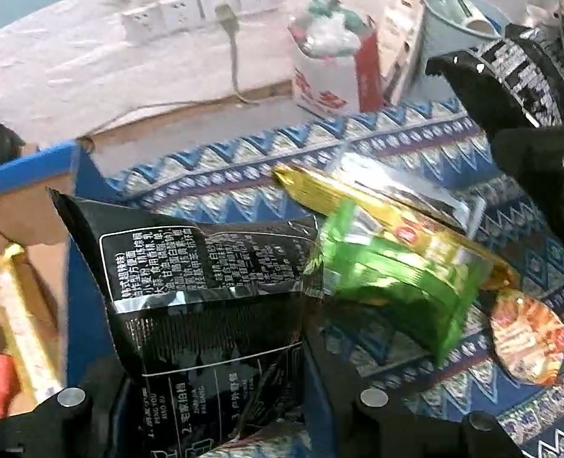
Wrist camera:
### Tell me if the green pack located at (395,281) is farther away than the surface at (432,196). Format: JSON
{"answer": false}

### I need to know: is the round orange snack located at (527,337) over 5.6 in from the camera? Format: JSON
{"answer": true}

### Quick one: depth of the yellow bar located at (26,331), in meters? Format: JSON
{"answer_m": 0.217}

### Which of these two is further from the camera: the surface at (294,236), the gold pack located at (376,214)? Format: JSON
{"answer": "gold pack located at (376,214)"}

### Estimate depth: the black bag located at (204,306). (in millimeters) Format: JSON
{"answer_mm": 86}

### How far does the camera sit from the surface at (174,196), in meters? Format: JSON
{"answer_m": 0.320}

